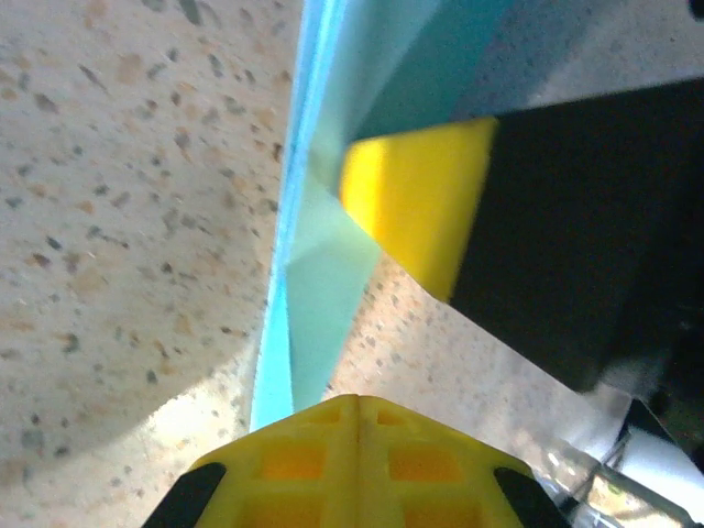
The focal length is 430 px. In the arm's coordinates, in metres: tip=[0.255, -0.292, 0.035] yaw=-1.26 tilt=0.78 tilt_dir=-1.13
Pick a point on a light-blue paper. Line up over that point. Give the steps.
Light-blue paper: pixel (385, 66)
Going straight down, the gripper lands at: (286, 368)
Error right in the image ≈ 0.032 m
Error up in the image ≈ 0.072 m
Image right, in the arm's axes = (cos(yaw), sin(yaw)) = (cos(-1.26), sin(-1.26)) = (0.306, -0.952)
Image up, in the arm's axes = (-sin(yaw), cos(yaw)) = (0.952, 0.306)
Move = error right * image right + error up * image up = 0.032 * (0.306, -0.952) + 0.072 * (0.952, 0.306) = (0.078, -0.008) m
Goal = tip + move = (0.255, -0.292) + (0.078, -0.008) = (0.333, -0.300) m
Distance to move = sqrt(0.078^2 + (-0.008)^2) = 0.078 m
Lined up before moving (within 0.02 m)? 0.078 >= 0.02, so no
